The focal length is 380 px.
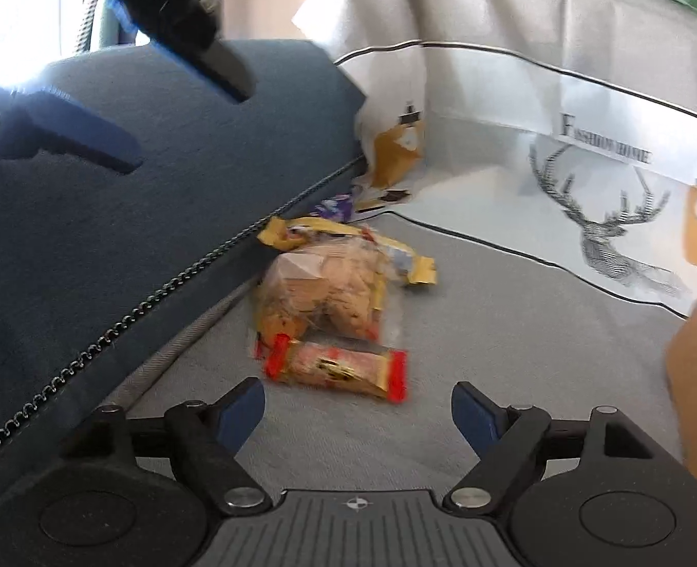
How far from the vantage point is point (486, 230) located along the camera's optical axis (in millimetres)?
322

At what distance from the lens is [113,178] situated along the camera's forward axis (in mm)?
144

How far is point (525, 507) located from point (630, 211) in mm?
455

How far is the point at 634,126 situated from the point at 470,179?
22.9 centimetres

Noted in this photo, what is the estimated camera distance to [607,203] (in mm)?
373

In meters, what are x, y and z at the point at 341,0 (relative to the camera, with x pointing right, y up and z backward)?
(-0.010, 0.316, -0.344)

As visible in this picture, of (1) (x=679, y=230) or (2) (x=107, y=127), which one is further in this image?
(1) (x=679, y=230)

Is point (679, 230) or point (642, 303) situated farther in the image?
point (679, 230)

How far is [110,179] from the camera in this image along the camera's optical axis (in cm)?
14.2

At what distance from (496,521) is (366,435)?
0.391 ft

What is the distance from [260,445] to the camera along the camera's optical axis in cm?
15.9

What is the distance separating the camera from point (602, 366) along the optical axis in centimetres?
19.5

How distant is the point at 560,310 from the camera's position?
0.780 feet

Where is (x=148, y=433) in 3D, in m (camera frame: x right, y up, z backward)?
(-0.049, -0.036, -0.079)

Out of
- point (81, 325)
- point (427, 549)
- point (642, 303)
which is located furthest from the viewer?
point (642, 303)

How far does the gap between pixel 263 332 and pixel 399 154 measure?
28.4 centimetres

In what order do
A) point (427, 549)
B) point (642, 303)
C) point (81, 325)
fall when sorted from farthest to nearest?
1. point (642, 303)
2. point (81, 325)
3. point (427, 549)

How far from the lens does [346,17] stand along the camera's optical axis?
33.9cm

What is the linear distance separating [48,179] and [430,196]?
32.5cm

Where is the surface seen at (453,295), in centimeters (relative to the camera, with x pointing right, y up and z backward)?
(6.9, -0.8, -24.8)

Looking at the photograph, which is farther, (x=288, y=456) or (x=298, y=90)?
(x=298, y=90)

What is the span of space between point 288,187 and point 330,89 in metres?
0.10

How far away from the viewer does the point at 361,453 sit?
15.6 centimetres
